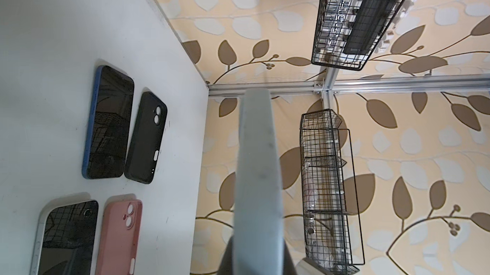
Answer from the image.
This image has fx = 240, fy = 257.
If the robot turns its camera a little to the left, does the blue-edged phone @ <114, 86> move toward the middle of the view?

yes

Pulling the blue-edged phone toward the side edge of the photo it's closest to: left or right?

left

Stitching this image onto the left end of a panorama, would the black case @ <148, 132> sit nearer the stitch line than the far edge?

no

